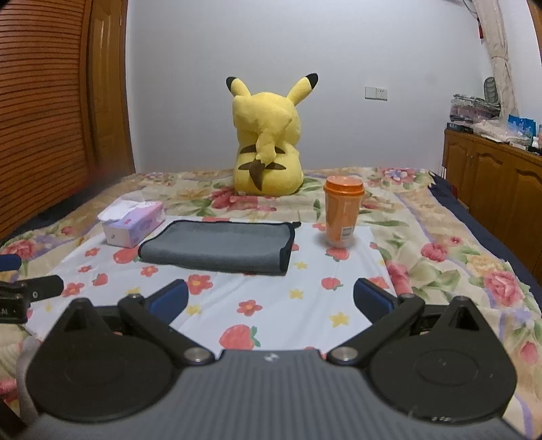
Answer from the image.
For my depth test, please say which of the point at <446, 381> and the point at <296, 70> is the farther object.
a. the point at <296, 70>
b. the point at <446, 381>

a. the point at <296, 70>

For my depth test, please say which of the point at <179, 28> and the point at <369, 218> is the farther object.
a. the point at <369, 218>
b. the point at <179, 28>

b. the point at <179, 28>

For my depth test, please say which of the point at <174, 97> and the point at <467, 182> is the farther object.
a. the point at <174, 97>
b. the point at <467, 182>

a. the point at <174, 97>

